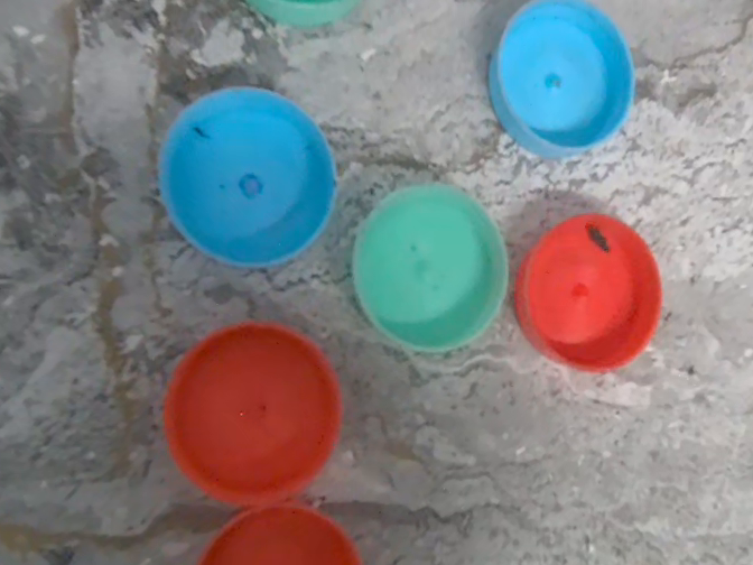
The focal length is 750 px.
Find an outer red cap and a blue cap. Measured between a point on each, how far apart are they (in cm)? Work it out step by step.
Outer red cap: pixel (591, 278), depth ≈ 14.0 cm
Blue cap: pixel (248, 157), depth ≈ 12.3 cm
Gap across the image ≈ 6.1 cm
Depth gap = 14.0 - 12.3 = 1.7 cm
Total distance = √(gap across the image² + depth gap²) = √(6.1² + 1.7²) = 6.3 cm
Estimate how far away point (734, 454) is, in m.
0.150
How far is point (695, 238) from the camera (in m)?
0.150
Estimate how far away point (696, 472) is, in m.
0.147
